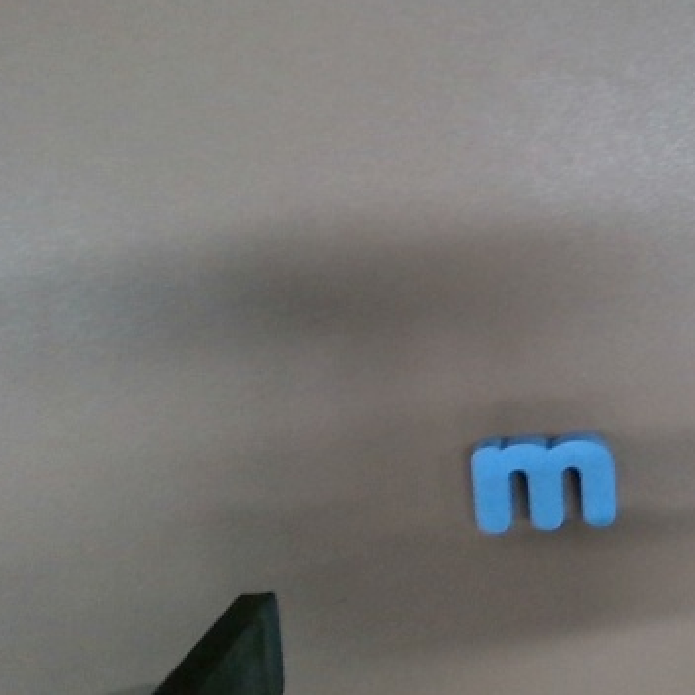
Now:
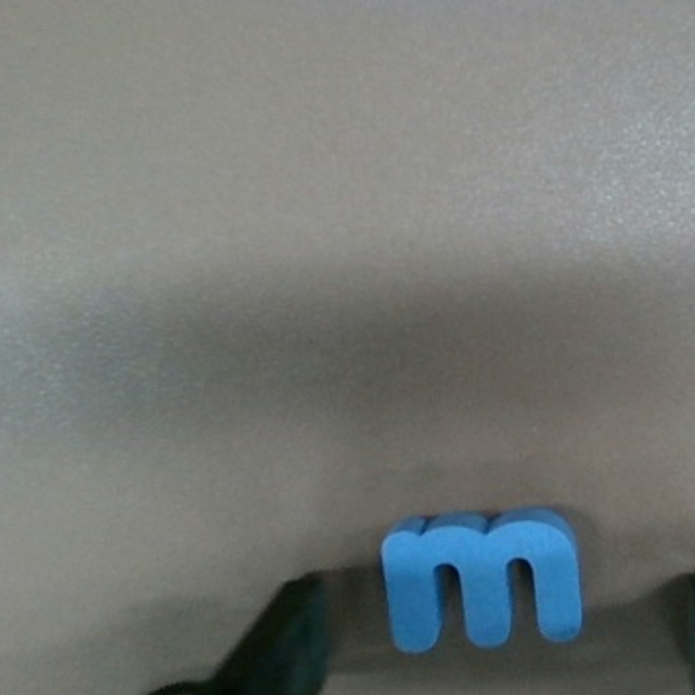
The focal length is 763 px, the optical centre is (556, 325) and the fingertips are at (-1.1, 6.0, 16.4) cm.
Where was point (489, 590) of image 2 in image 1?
[549, 489]
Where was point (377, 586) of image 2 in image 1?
[443, 483]
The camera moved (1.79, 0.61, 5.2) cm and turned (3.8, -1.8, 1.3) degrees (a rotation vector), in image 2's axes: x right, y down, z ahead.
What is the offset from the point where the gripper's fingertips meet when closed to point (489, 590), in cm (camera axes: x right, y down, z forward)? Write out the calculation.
In image 1: (549, 489)
Lens distortion: small
Corrected for the turn = (549, 489) rotated by (-3.8, 1.8, -1.3) degrees = (577, 543)
Disparity in x = 577 - 489 = 88 px
Pixels from centre = 577 - 556 = 21 px
Depth = (focal length * move right - pixels from centre * move ahead) / disparity = (763 * 1.79 - 21 * 5.2) / 88 = (1365.77 - 109.2) / 88 = 1256.57 / 88 = 14.3 cm
Right of the camera = (x - centre x) * depth / focal length = (489 - 556) * 14.3 / 763 = -1.3 cm
Down from the camera = (y - centre y) * depth / focal length = (590 - 325) * 14.3 / 763 = 5.0 cm
From the fingertips = (right, down, depth) - fingertips = (-1.3, 5.0, 14.3) - (-1.1, 6.0, 16.4) = (-0.2, -1.0, -2.1) cm
Is that point where the fingertips would close? maybe
